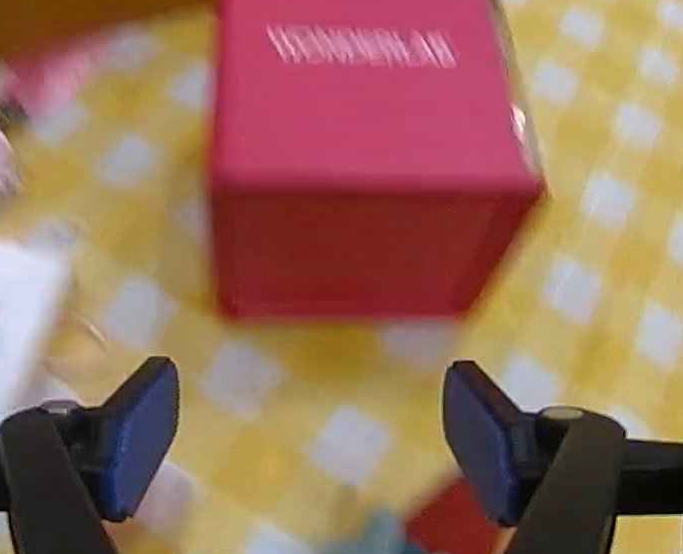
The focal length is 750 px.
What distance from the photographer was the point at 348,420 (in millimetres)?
312

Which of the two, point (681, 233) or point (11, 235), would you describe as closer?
point (11, 235)

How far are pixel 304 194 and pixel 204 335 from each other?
11.0 centimetres

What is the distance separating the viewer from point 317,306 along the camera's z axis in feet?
1.04

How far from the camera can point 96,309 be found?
1.053 feet

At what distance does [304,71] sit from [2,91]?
0.21m

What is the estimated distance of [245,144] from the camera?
0.24 metres

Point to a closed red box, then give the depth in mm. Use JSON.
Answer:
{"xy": [366, 125], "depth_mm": 244}

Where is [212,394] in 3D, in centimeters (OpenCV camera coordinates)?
(-5.4, 5.0, 31.1)

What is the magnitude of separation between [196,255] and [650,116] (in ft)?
0.89

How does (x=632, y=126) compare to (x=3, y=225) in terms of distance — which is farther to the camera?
(x=632, y=126)

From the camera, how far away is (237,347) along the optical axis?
0.32 m

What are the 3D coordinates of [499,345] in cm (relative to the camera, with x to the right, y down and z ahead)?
(7.1, 3.1, 33.4)

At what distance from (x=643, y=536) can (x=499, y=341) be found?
11.1cm

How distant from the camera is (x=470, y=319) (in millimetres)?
338

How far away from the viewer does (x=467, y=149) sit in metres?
0.24

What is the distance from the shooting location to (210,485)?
11.54 inches

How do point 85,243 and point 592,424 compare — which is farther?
point 85,243
